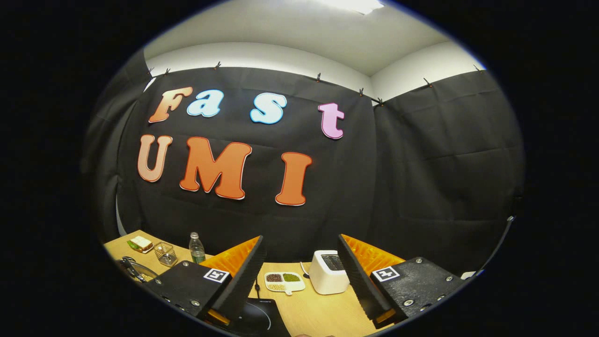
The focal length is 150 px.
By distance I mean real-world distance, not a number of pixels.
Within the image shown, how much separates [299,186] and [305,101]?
569 millimetres

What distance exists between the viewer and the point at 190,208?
0.568 meters

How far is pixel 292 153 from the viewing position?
0.735 meters

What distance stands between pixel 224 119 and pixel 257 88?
29.8cm

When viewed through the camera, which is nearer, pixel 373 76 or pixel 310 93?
pixel 310 93

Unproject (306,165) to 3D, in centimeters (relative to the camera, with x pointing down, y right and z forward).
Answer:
(-3.5, 3.1, 75.3)

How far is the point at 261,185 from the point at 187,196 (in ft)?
1.281

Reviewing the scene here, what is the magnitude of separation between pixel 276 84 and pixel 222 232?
1005 millimetres

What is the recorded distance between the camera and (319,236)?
0.758 m

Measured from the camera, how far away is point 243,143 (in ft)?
2.203

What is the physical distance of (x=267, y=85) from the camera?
0.762 m

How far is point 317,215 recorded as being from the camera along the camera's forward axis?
0.753m

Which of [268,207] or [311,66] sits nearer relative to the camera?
[268,207]

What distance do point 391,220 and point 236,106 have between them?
112.6cm

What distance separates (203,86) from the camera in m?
0.632

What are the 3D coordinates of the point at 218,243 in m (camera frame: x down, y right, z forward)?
(0.409, -0.415, 0.597)

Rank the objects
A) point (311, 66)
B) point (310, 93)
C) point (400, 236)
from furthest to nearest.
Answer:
point (311, 66) → point (310, 93) → point (400, 236)

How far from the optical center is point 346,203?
80.6 cm

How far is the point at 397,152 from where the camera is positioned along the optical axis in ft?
2.472

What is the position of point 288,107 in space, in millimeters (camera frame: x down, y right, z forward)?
(-415, -68, 772)

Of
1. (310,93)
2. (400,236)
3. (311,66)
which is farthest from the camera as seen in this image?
(311,66)

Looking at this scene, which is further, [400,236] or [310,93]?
[310,93]

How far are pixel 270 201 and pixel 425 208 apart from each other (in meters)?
0.780
